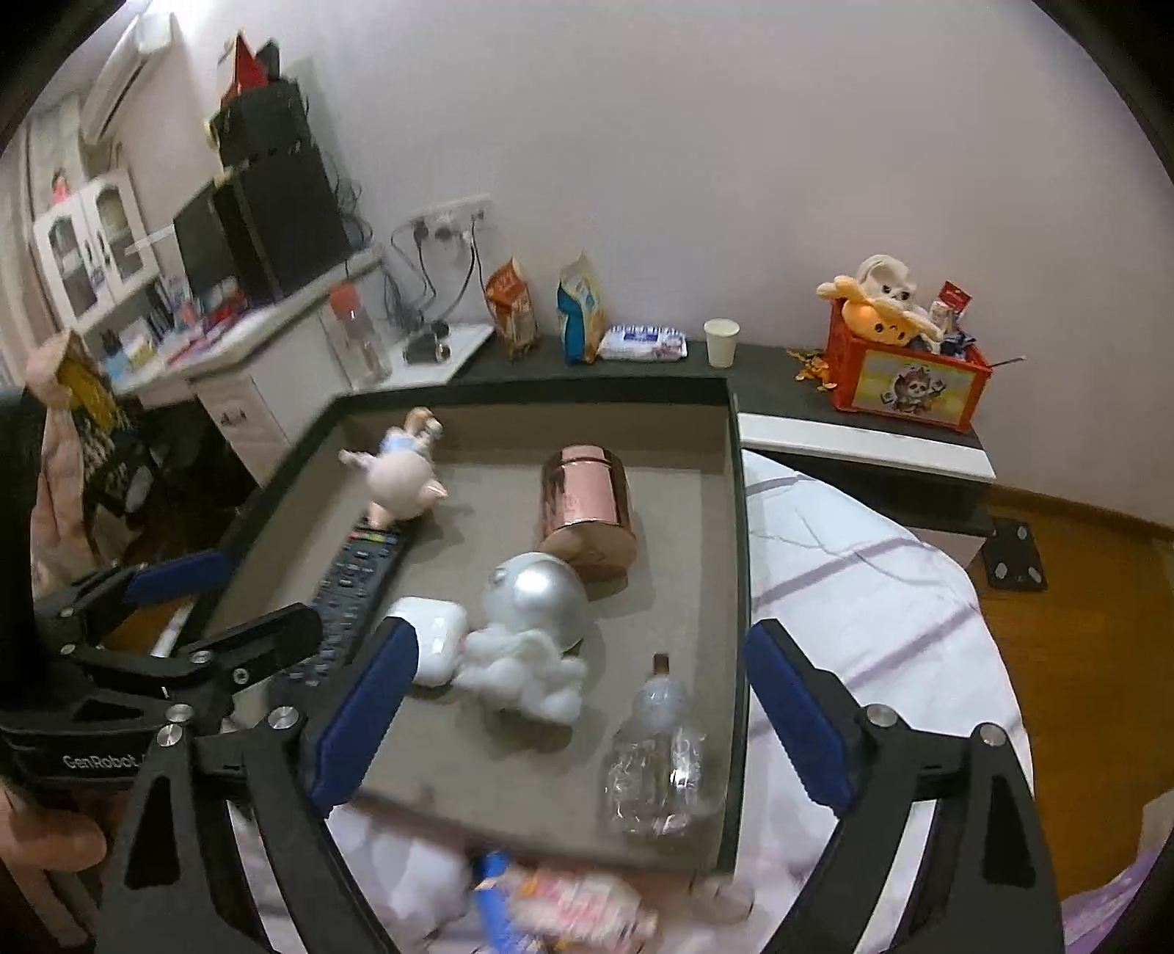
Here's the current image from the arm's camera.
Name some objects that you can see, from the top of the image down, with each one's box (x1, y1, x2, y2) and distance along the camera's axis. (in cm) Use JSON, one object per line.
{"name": "blue snack bag", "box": [557, 253, 608, 363], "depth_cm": 90.8}
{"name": "orange plush toy", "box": [817, 275, 943, 352], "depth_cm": 58.9}
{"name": "clear glass bottle", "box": [327, 282, 390, 386], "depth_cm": 94.4}
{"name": "red toy box", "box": [824, 300, 991, 432], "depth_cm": 65.0}
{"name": "white paper cup", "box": [704, 318, 740, 368], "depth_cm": 84.5}
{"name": "white wet wipes pack", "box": [599, 326, 687, 362], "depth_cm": 95.0}
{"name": "gray open box", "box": [183, 377, 748, 870], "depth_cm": 16.1}
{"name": "pink pig toy", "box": [339, 407, 448, 528], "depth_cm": 23.8}
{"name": "rose gold jar", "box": [539, 445, 638, 580], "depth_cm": 19.4}
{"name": "black remote control", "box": [269, 518, 416, 711], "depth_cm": 21.8}

